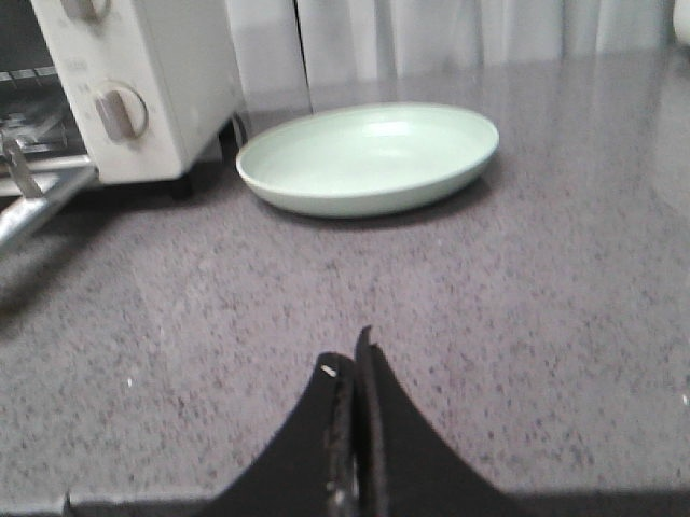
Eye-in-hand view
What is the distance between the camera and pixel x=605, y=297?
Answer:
0.251 meters
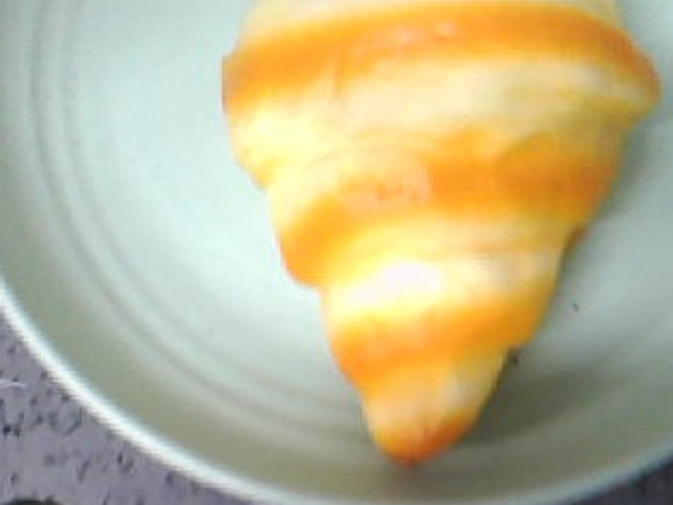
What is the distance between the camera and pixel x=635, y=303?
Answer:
0.216 meters
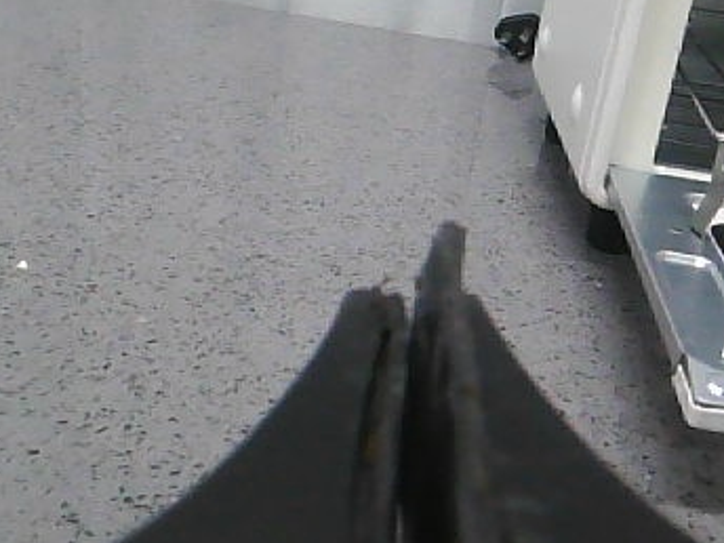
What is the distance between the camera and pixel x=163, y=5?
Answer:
0.735 meters
